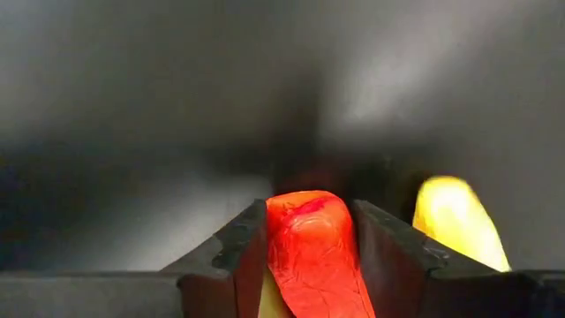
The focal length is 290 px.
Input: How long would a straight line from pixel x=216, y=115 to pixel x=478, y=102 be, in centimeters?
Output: 10.6 cm
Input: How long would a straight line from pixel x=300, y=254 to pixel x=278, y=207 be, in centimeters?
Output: 1.8 cm
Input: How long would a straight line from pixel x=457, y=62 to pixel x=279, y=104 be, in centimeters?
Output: 7.1 cm
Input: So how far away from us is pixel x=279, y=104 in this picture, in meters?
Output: 0.117 m
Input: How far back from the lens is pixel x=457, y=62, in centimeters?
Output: 11.0 cm
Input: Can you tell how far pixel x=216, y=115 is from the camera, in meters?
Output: 0.120 m
